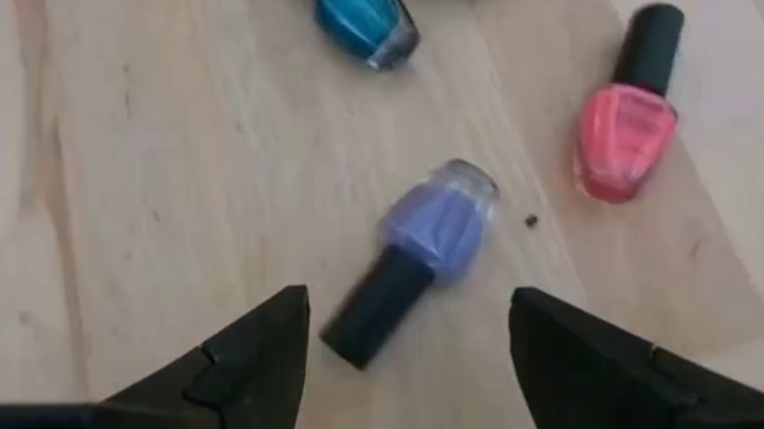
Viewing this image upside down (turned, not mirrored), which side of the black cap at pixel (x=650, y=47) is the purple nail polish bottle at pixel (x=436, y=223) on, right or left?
Right

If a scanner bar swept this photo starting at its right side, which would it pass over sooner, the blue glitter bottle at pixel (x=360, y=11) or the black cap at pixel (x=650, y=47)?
The black cap

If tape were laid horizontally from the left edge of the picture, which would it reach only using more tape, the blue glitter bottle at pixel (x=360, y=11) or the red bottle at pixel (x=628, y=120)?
The red bottle

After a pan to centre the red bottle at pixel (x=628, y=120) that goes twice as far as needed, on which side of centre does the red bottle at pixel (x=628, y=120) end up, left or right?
Left

